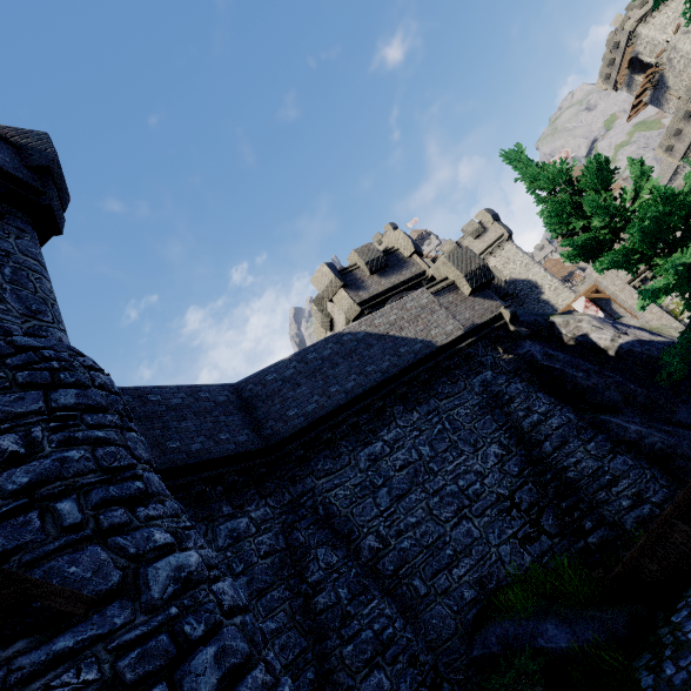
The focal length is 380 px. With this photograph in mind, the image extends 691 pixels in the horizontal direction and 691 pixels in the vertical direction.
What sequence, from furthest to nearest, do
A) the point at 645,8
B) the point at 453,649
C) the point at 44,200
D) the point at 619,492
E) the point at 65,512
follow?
the point at 645,8, the point at 619,492, the point at 453,649, the point at 44,200, the point at 65,512

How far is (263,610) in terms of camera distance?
8469 mm

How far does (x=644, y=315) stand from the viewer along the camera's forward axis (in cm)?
2662

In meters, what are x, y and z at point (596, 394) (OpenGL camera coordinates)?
(8.24, -1.60, -12.41)

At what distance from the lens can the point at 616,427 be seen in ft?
36.9

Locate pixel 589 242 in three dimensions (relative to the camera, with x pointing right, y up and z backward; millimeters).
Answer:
(7579, 3197, -11693)

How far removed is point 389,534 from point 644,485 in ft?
23.1

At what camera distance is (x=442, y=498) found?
1141cm

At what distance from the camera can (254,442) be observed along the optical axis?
36.9ft

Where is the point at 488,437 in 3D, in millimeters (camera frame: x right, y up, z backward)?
(4728, -3048, -12495)

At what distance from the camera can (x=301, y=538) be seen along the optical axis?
1012 centimetres

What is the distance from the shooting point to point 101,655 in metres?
3.48

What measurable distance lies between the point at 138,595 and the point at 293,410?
26.7 ft

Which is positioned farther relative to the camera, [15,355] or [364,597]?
[364,597]

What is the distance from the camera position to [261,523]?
1002 centimetres

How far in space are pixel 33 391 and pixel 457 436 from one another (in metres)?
11.1

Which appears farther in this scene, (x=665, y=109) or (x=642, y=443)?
(x=665, y=109)

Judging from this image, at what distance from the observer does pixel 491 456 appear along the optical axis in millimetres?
12164

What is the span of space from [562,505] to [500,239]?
32.5 m

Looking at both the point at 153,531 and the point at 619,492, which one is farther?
the point at 619,492

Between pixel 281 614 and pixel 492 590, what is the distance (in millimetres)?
5644

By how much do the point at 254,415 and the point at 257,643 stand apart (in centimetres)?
774

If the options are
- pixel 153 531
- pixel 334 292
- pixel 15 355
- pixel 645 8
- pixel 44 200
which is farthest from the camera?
pixel 645 8
